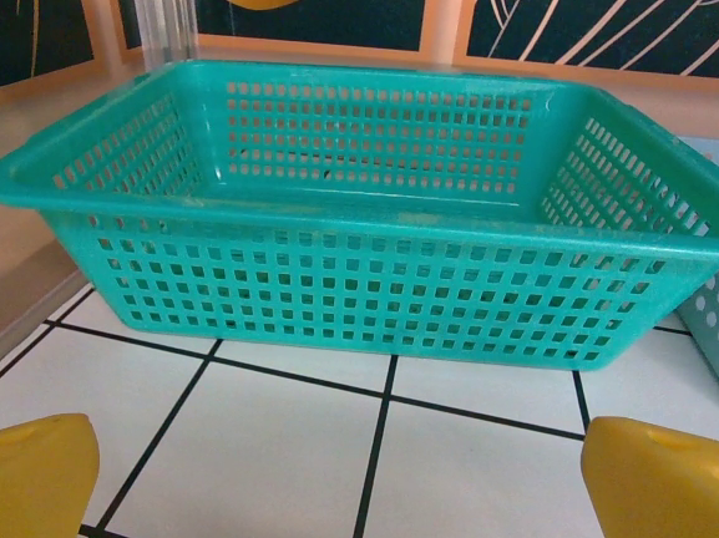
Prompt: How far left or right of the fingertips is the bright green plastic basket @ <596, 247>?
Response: right: 9.8 centimeters

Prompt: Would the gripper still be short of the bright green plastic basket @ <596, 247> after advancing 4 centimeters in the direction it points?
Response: yes

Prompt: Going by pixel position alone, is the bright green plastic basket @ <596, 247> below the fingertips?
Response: no

